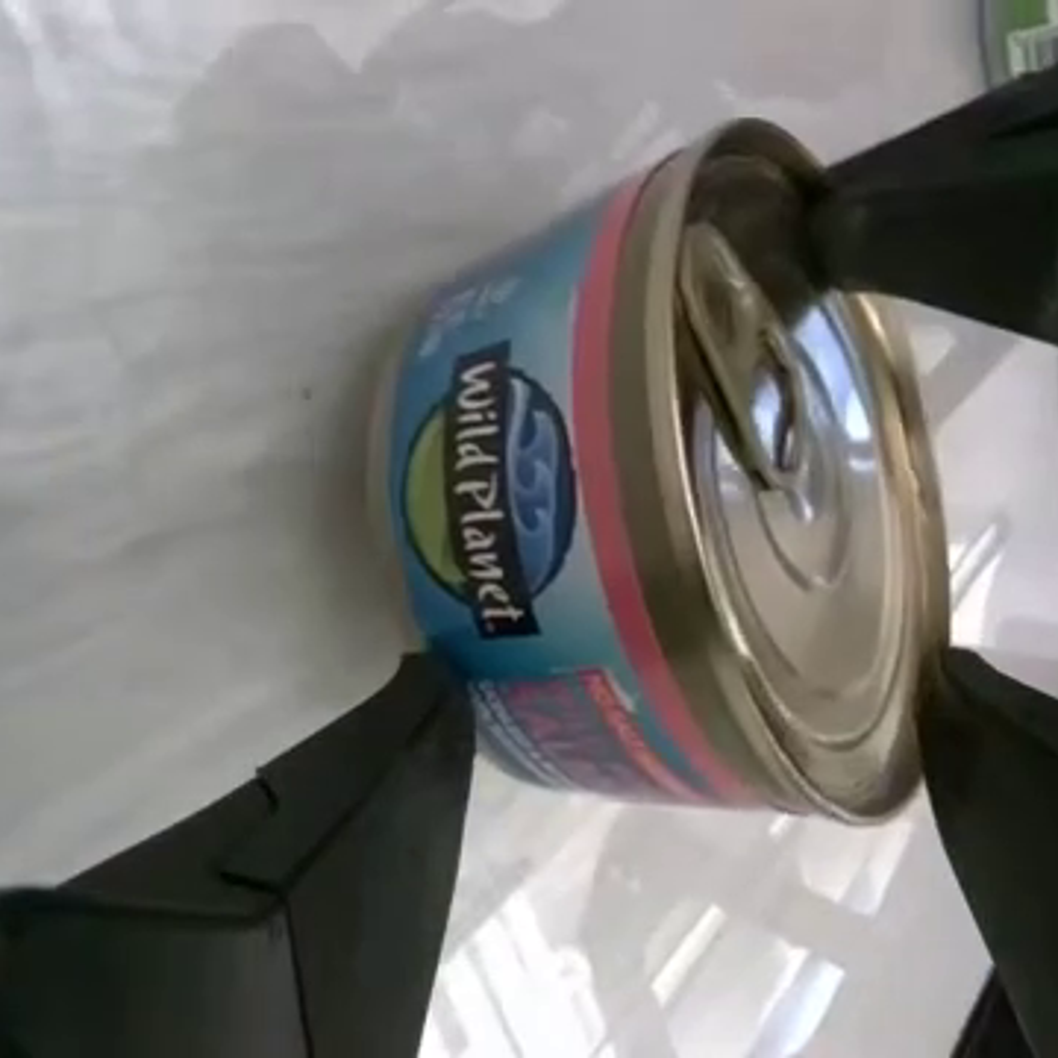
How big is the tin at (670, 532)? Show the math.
Physical span ≈ 6.7 cm
Endpoints: (582, 210), (744, 802)
Span in pixels = √((744 − 582)² + (802 − 210)²) = 614 px
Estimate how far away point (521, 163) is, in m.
0.143
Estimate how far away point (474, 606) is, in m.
0.105
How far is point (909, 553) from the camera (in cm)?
13.6
